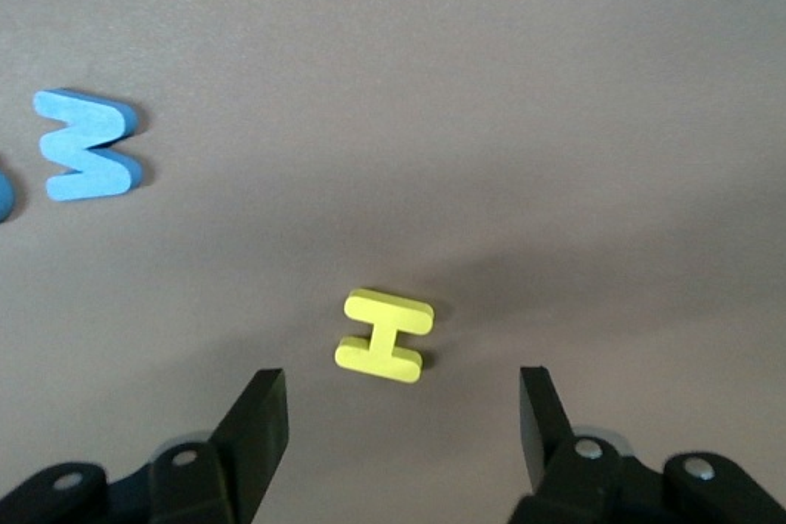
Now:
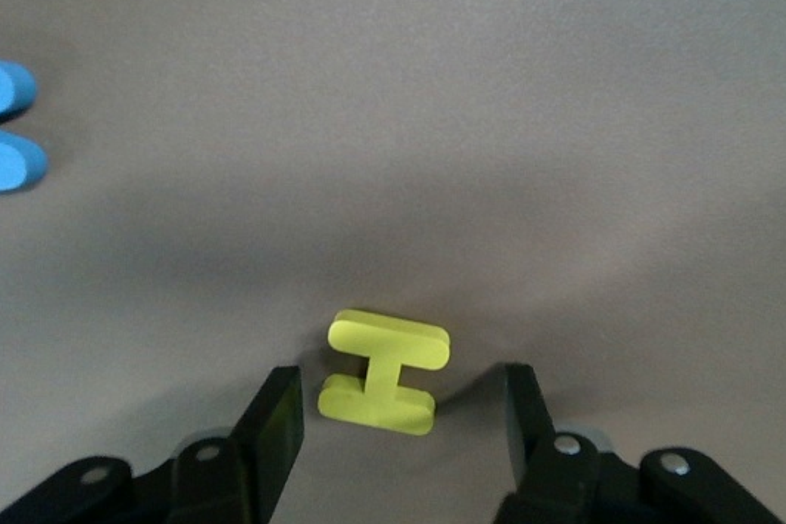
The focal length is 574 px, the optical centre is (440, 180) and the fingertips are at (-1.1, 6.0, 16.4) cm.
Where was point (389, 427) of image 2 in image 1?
[387, 375]
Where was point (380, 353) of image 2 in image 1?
[382, 321]
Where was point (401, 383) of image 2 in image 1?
[397, 344]
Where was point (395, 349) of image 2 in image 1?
[393, 318]
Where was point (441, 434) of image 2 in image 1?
[428, 379]
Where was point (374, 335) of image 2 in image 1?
[377, 308]
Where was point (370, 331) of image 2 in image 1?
[374, 305]
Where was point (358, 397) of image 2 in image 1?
[364, 353]
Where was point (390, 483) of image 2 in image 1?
[388, 418]
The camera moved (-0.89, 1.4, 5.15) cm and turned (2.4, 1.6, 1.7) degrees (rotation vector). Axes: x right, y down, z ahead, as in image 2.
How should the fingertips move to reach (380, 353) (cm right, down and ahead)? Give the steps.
In image 1: (382, 321)
Lens distortion: small
Corrected for the turn = (382, 321) rotated by (-2.4, -1.6, -1.7) degrees = (370, 349)
Disparity in x = 370 - 380 = -10 px
Pixels from centre = 370 - 440 = -70 px
Depth = (focal length * move right - pixels from centre * move ahead) / disparity = (574 * (-0.89) - (-70) * 5.15) / (-10) = (-510.86 - (-360.5)) / (-10) = -150.36 / (-10) = 15.0 cm
Right of the camera = (x - centre x) * depth / focal length = (380 - 440) * 15.0 / 574 = -1.6 cm
Down from the camera = (y - centre y) * depth / focal length = (353 - 180) * 15.0 / 574 = 4.5 cm
From the fingertips = (right, down, depth) - fingertips = (-1.6, 4.5, 15.0) - (-1.1, 6.0, 16.4) = (-0.5, -1.5, -1.4) cm
Would closing now pinch that exact spot? maybe
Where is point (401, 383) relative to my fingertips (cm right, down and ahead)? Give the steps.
In image 1: (397, 344)
Lens distortion: small
Corrected for the turn = (397, 344) rotated by (-2.4, -1.6, -1.7) degrees = (386, 372)
Disparity in x = 386 - 401 = -15 px
Pixels from centre = 386 - 440 = -54 px
Depth = (focal length * move right - pixels from centre * move ahead) / disparity = (574 * (-0.89) - (-54) * 5.15) / (-15) = (-510.86 - (-278.1)) / (-15) = -232.76 / (-15) = 15.5 cm
Right of the camera = (x - centre x) * depth / focal length = (401 - 440) * 15.5 / 574 = -1.1 cm
Down from the camera = (y - centre y) * depth / focal length = (383 - 180) * 15.5 / 574 = 5.5 cm
From the fingertips = (right, down, depth) - fingertips = (-1.1, 5.5, 15.5) - (-1.1, 6.0, 16.4) = (0.0, -0.5, -0.9) cm
Would closing now pinch that exact spot? yes
